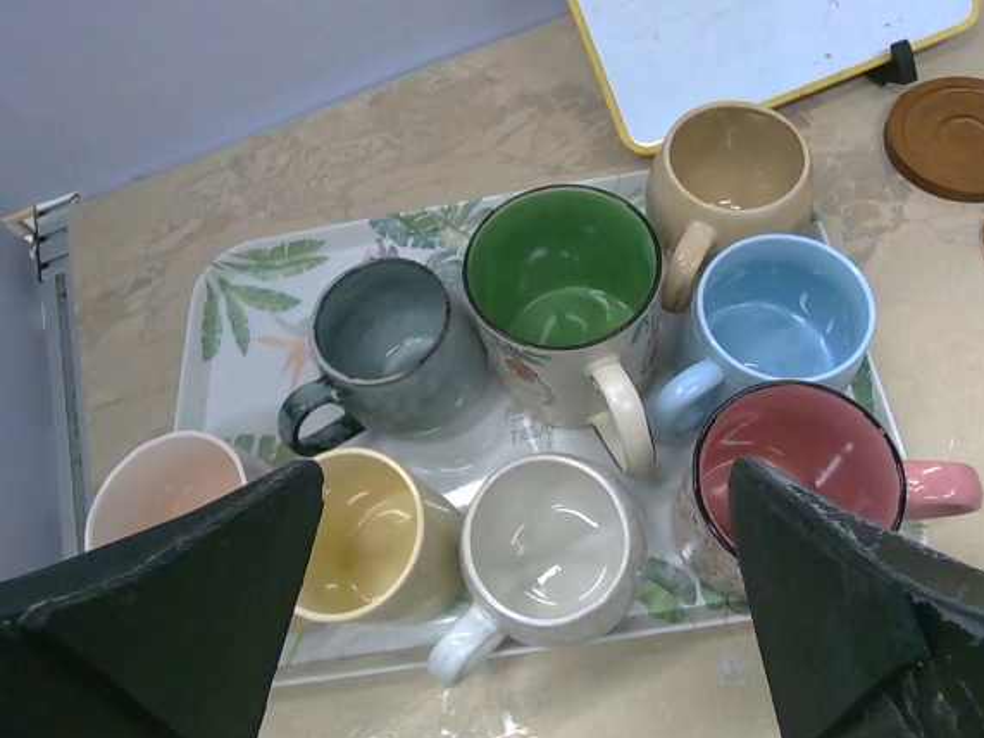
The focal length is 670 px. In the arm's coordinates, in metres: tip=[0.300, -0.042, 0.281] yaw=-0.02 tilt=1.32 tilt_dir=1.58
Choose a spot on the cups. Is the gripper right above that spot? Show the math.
Cups: at (555, 550)
Spot straight below the gripper: (586, 595)
Offset right in the picture ≈ -0.023 m
Offset up in the picture ≈ 0.037 m
Picture right, in the arm's axes = (cos(yaw), sin(yaw)) = (cos(-0.02), sin(-0.02)) = (1.000, -0.020)
Picture up, in the arm's axes = (-sin(yaw), cos(yaw)) = (0.020, 1.000)
Move = offset right × picture right + offset up × picture up = -0.023 × (1.000, -0.020) + 0.037 × (0.020, 1.000) = (-0.022, 0.037) m
Goal = tip + move = (0.300, -0.042) + (-0.022, 0.037) = (0.278, -0.005) m
Length of the move = √((-0.022)² + 0.037²) = 0.043 m
Lined up (within 0.02 m)? 0.043 ≥ 0.02, so no
